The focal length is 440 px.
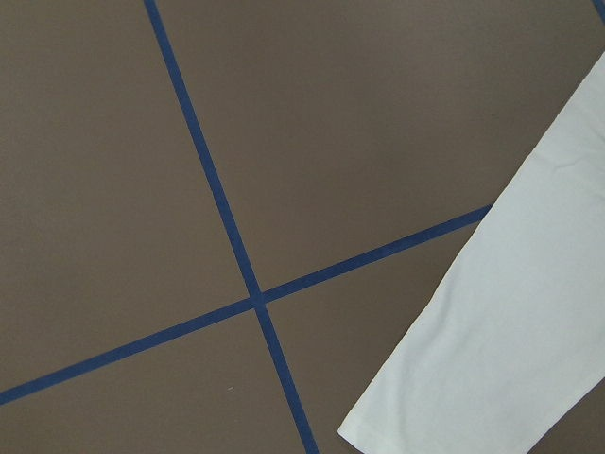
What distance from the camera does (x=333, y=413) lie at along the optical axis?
14.09 inches

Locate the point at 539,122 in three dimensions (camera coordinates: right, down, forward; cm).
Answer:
(21.3, -9.7, 39.6)

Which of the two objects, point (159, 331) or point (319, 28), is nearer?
point (159, 331)

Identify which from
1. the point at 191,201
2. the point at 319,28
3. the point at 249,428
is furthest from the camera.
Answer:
the point at 319,28

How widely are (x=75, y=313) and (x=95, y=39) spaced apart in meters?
0.249

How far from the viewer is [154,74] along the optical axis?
0.400 m

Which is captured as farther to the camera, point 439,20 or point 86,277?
point 439,20

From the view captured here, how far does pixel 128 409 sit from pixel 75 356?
0.204 ft

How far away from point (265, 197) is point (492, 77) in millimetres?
236

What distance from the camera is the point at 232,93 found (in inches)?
15.66

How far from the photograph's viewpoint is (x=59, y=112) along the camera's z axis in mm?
393

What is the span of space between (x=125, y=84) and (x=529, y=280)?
1.298 feet

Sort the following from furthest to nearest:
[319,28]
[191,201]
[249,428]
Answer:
[319,28]
[191,201]
[249,428]

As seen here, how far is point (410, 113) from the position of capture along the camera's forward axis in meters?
0.396

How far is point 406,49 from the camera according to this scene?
1.331 ft

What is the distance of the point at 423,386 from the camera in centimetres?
36.1

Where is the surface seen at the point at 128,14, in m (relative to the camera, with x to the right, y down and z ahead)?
(-0.163, -0.200, 0.408)

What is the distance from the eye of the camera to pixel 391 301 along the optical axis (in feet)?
1.219

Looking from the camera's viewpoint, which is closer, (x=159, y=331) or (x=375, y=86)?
(x=159, y=331)

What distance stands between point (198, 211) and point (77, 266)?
0.363 ft

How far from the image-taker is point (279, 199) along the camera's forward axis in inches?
15.11

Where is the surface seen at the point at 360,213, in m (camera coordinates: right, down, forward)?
(0.050, -0.014, 0.383)

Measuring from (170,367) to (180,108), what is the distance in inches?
8.85
